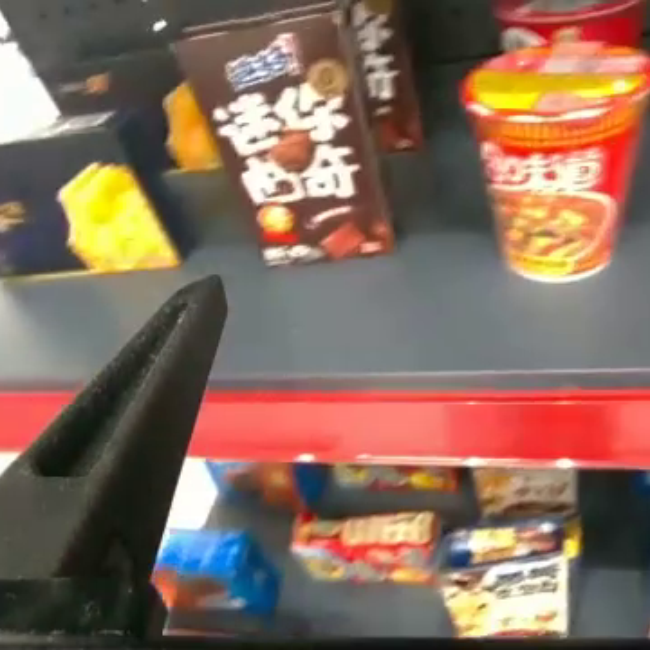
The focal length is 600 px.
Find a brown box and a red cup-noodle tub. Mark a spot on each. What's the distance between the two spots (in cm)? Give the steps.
Brown box: pixel (269, 62), depth ~ 28.4 cm
Red cup-noodle tub: pixel (558, 96), depth ~ 26.2 cm
Offset in the image plane ~ 13.4 cm
Depth offset = 28.4 - 26.2 = 2.2 cm
Straight-line distance = sqrt(offset in the image plane**2 + depth offset**2) = sqrt(13.4**2 + 2.2**2) = 13.6 cm
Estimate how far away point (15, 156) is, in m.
0.344
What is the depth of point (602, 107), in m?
0.251
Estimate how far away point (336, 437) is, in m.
0.315
